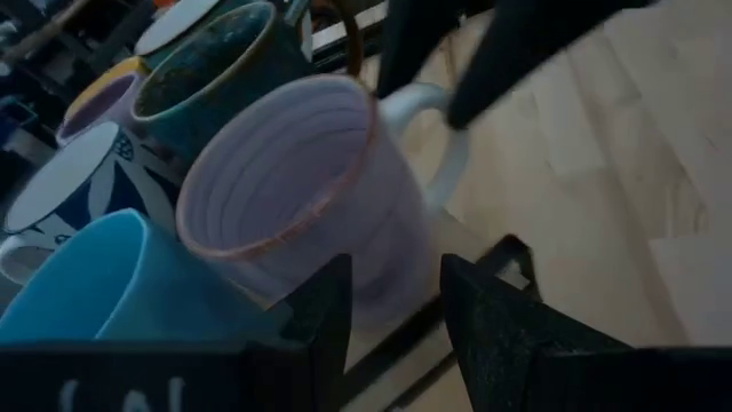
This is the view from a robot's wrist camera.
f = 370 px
**The gripper should point straight at the blue mug at (133, 286). How far must it move in each in-plane direction (centimetres)?**
left 9.6 cm / down 1.7 cm

**To get the tool pointing straight at the handle at (420, 96), which way do I go and by how much (centimetres)?**
right 1.1 cm / up 4.7 cm

**Determine the axial distance between the fingertips and the blue mug at (133, 286). Answer in centimetres.**
~1.9 cm

**Along the viewing direction, how far away is the handle at (420, 96) (centimetres)?**
~14.9 cm

